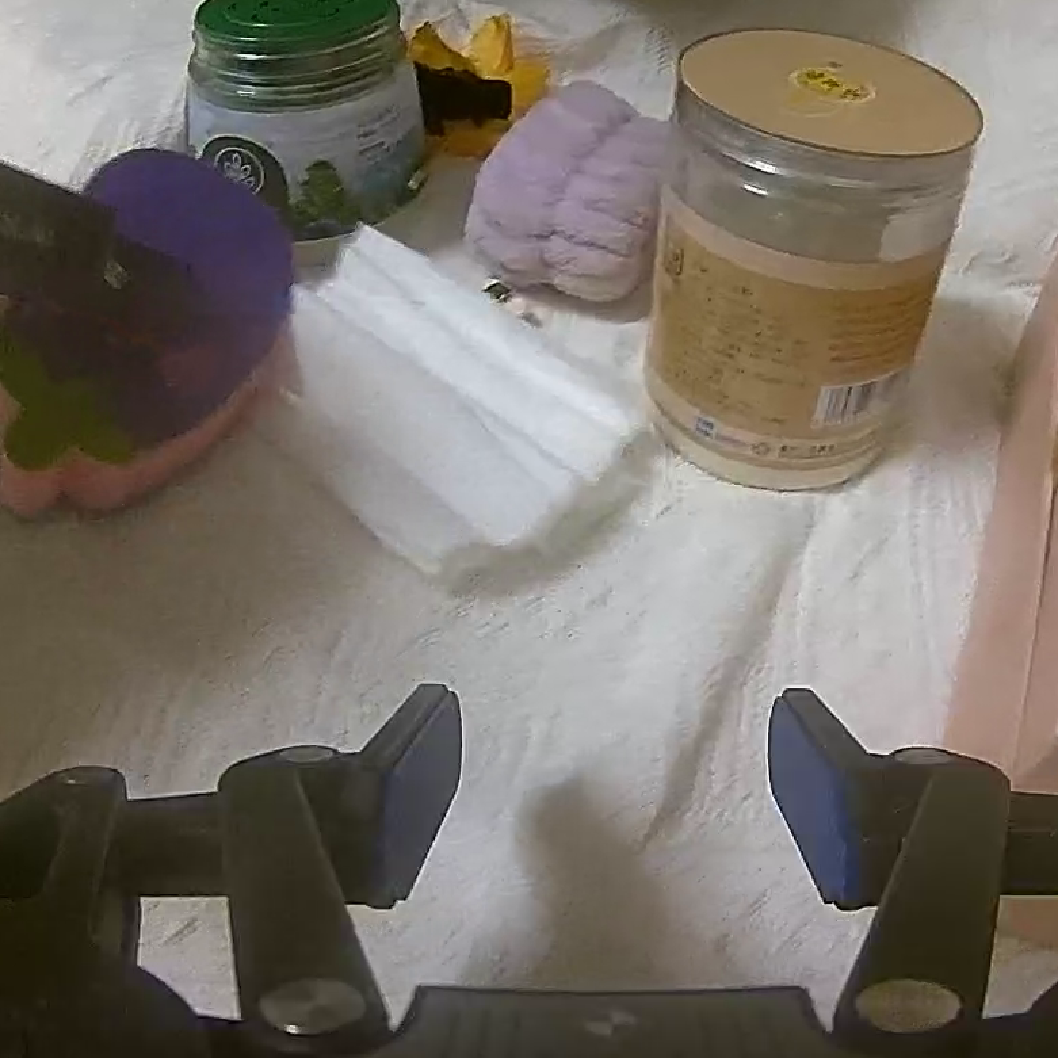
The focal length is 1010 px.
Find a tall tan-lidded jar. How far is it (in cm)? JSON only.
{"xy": [808, 262], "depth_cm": 22.1}
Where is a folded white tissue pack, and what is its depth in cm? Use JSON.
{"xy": [451, 397], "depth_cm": 25.2}
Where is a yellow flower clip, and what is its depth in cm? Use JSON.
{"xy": [469, 76], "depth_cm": 36.0}
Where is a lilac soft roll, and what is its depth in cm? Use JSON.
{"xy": [565, 209], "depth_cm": 28.8}
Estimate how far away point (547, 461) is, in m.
0.248
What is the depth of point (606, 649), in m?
0.232
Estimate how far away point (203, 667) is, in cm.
21.7
